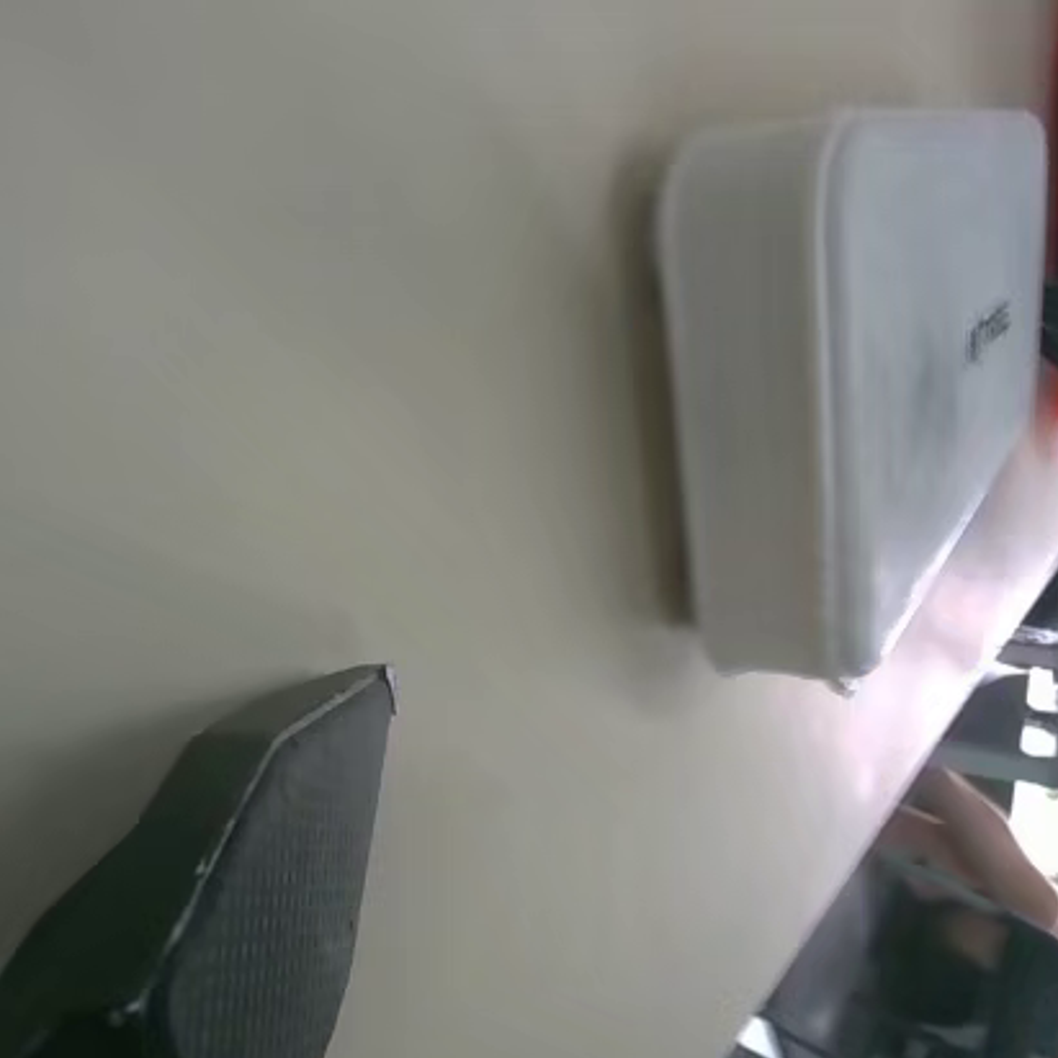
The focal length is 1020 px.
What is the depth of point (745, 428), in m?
0.139
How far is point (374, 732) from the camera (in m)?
0.094
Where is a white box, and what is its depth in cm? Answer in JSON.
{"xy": [853, 256], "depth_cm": 12.4}
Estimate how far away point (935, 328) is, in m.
0.167
